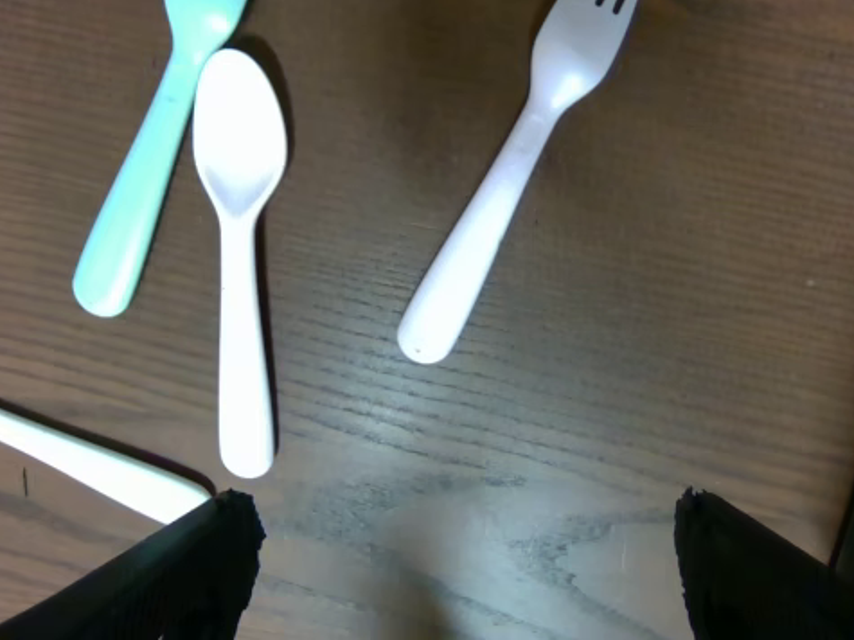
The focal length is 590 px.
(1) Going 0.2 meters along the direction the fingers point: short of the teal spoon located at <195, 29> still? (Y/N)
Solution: N.
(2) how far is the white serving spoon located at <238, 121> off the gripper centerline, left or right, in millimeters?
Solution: Best guess: 75 millimeters left.
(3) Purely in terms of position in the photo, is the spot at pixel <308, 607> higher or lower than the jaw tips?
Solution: In the photo, the spot at pixel <308, 607> appears lower than the jaw tips.
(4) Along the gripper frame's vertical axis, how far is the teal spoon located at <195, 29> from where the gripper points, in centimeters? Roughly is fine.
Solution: It's 7 centimeters up in the gripper's frame.
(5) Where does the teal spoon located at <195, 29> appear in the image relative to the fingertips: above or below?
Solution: The teal spoon located at <195, 29> appears above the fingertips in the image.
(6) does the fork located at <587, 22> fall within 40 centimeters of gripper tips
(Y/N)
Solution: Y.
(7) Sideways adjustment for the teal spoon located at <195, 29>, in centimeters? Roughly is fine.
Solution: It's 9 centimeters left.
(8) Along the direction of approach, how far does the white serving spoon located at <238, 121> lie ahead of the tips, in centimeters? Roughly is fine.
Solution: About 14 centimeters along the axis.
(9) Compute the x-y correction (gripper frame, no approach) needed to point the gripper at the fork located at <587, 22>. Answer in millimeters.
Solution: The gripper should go 41 millimeters right and 75 millimeters up.
